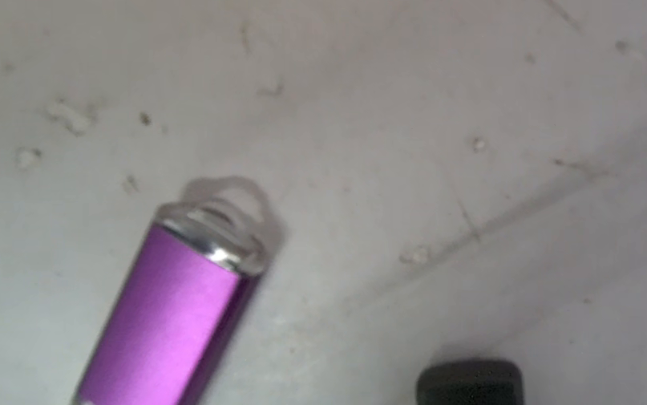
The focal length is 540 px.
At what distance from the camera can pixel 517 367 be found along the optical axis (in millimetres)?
85

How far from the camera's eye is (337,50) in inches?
3.37

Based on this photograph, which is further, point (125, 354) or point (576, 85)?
point (125, 354)

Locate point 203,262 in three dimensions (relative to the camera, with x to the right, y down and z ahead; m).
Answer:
(-0.017, 0.009, 0.091)

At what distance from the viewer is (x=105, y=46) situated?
0.10m

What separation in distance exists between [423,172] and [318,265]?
0.91 inches

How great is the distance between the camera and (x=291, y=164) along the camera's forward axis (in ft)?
0.30

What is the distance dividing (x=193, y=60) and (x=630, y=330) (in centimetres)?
8.1

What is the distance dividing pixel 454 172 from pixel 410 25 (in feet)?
0.07

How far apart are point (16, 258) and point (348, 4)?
0.224ft

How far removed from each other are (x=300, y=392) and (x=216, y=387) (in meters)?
0.01

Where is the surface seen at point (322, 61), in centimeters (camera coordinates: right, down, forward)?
(0.1, -2.0, 8.7)

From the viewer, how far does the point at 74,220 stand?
4.06 inches

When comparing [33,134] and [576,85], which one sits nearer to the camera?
[576,85]

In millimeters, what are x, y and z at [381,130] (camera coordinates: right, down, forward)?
(10, -11, 86)

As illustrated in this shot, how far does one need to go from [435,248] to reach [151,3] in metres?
0.06

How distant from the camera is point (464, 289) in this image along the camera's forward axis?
0.284ft

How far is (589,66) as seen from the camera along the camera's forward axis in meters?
0.07

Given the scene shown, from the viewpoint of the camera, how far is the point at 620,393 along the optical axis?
0.08 metres

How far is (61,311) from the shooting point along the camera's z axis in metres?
0.11
